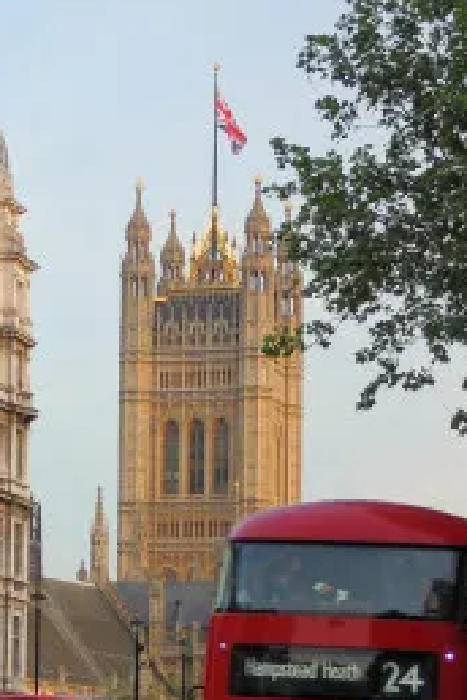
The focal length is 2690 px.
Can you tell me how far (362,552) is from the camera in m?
23.3

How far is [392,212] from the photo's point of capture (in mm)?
30145

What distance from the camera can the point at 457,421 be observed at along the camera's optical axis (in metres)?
30.8

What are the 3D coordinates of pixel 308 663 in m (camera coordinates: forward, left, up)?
(22.70, -0.64, -2.65)

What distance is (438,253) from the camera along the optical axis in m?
29.7

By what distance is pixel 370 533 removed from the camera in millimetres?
23442

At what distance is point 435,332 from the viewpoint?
29.7 meters

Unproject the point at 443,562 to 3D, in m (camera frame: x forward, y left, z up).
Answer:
(23.41, -1.83, -1.85)

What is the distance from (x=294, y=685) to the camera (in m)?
22.7

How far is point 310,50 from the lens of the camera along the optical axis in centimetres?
3083

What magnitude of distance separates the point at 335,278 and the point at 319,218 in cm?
74

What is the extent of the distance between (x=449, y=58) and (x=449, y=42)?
176 millimetres

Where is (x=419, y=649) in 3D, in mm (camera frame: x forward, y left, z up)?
(22719, -1575, -2537)

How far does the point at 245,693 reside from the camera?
22828mm

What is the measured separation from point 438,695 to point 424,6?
9554 millimetres
